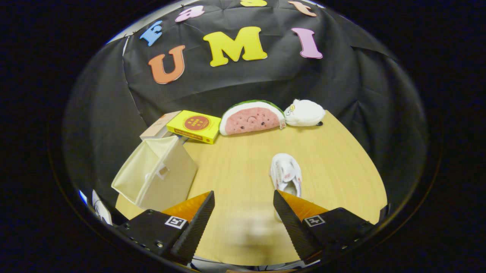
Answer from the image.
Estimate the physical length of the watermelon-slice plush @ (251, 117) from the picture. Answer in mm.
271
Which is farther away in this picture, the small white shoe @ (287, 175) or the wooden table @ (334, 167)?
wooden table
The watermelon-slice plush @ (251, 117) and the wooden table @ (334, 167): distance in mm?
397
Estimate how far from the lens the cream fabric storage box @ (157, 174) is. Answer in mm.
239
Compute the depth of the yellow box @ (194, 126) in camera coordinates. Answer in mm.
561
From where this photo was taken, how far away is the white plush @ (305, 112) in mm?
483
